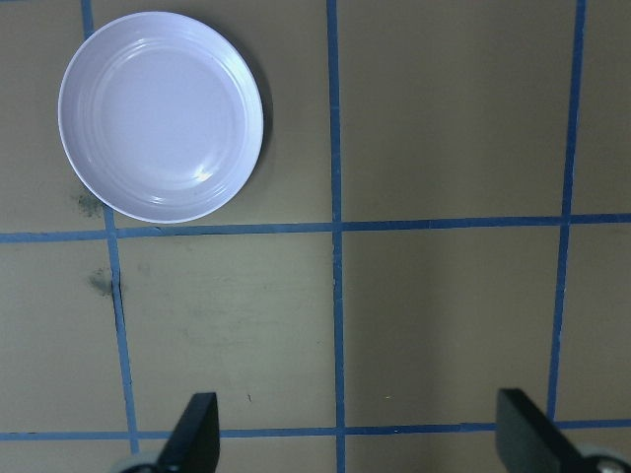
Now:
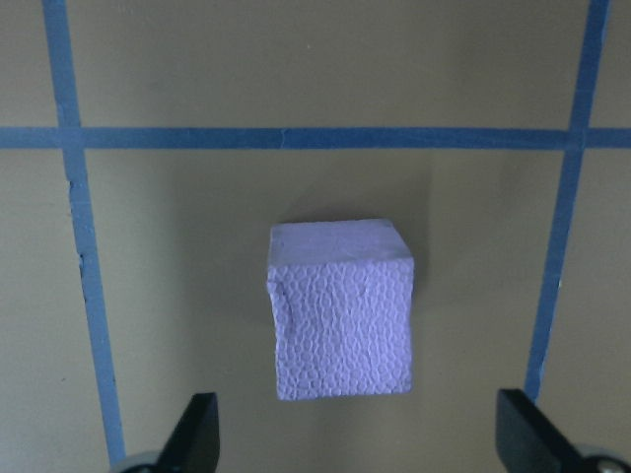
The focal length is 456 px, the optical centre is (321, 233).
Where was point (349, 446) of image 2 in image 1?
[460, 381]
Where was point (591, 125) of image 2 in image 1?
[572, 213]
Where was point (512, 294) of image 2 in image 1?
[541, 295]
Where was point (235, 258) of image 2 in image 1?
[405, 280]
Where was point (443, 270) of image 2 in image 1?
[505, 284]
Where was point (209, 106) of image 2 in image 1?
[397, 211]
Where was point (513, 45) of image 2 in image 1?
[532, 181]
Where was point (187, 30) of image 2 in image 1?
[390, 180]
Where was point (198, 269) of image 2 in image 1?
[387, 285]
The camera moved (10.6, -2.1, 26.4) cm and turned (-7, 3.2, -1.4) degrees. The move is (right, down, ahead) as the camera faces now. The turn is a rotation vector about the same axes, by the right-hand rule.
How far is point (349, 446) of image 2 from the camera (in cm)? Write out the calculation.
In image 1: (460, 381)
Lens distortion: small
Without the rotation = (460, 381) rotated by (7, -3.2, 1.4) degrees = (426, 323)
Shift in y = 323 − 446 = -123 px
Pixels from centre = 323 − 233 = 90 px
Depth = (focal length × move down − pixels from centre × move ahead) / shift = (456 × (-2.1) − 90 × 26.4) / (-123) = (-957.6 − 2376) / (-123) = -3333.6 / (-123) = 27.1 cm
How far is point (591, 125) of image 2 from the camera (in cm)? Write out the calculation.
In image 1: (572, 213)
Lens distortion: small
Without the rotation = (572, 213) rotated by (7, -3.2, 1.4) degrees = (544, 164)
Shift in x = 544 − 591 = -47 px
Pixels from centre = 544 − 321 = 223 px
Depth = (focal length × move right − pixels from centre × move ahead) / shift = (456 × 10.6 − 223 × 26.4) / (-47) = (4833.6 − 5887.2) / (-47) = -1053.6 / (-47) = 22.4 cm
